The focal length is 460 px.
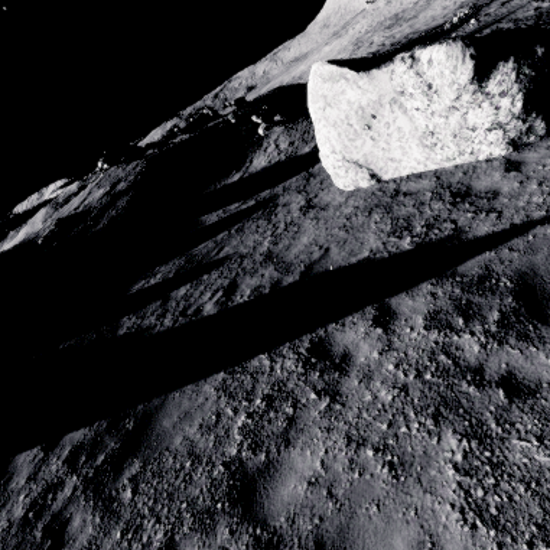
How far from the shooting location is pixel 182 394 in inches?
286

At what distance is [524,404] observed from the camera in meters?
4.06

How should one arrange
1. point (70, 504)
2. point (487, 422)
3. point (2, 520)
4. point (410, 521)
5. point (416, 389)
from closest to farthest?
point (410, 521) → point (487, 422) → point (416, 389) → point (70, 504) → point (2, 520)

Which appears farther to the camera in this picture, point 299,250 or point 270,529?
point 299,250

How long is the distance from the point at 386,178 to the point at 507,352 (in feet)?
21.7

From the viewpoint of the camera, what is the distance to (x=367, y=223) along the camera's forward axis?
30.2ft

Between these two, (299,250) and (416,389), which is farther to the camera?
(299,250)

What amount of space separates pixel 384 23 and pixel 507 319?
6858 cm

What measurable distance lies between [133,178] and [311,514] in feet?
68.1

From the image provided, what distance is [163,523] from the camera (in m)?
5.18

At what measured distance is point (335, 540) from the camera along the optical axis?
3.92 m

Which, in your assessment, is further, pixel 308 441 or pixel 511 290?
pixel 511 290

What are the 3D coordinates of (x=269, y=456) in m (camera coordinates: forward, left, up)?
(5.24, 0.06, -2.15)

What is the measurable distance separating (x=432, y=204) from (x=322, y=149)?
137 inches

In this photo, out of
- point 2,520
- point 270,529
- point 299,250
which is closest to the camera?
point 270,529

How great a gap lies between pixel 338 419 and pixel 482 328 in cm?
201

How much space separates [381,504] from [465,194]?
6.01 metres

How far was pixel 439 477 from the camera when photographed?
12.8 feet

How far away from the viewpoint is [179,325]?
9.42 metres

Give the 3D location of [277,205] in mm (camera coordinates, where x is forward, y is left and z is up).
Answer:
(13081, -154, 1826)

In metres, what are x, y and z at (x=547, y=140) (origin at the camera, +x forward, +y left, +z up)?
(8.28, -4.99, 2.42)

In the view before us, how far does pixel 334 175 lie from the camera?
11400 mm

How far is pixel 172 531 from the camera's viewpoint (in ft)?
16.4
